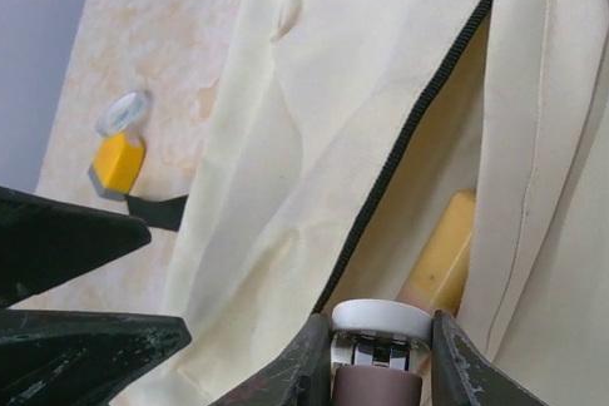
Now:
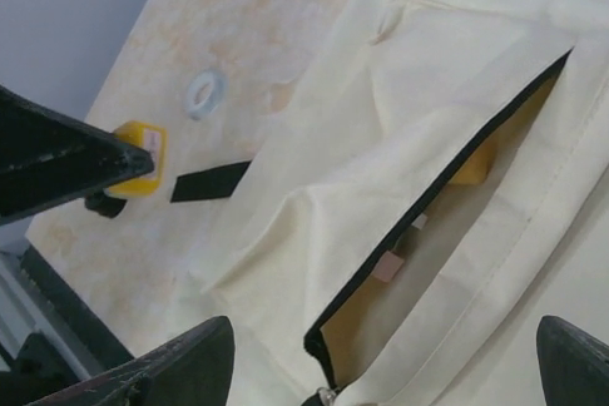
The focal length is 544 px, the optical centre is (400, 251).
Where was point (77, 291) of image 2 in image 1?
hidden
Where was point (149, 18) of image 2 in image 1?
[80, 53]
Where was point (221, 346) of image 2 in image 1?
on the gripper
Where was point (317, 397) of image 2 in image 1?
out of view
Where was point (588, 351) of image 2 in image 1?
on the gripper
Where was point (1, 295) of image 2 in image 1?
out of view
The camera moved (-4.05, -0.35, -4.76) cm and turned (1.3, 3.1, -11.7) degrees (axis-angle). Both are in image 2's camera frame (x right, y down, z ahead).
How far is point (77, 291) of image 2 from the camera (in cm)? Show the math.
In image 1: hidden, so can't triangulate
Depth ≈ 52.1 cm
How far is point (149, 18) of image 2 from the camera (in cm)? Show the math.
In image 1: (80, 53)
Lens distortion: small
Corrected for the turn = (80, 53) rotated by (-1.3, -3.1, 11.7) degrees = (90, -4)
Shift in x = 90 − 149 = -59 px
Pixels from centre = 90 − 400 = -310 px
Depth = (focal length × move right − pixels from centre × move ahead) / shift = (544 × (-4.05) − (-310) × (-4.76)) / (-59) = (-2203.2 − 1475.6) / (-59) = -3678.8 / (-59) = 62.4 cm
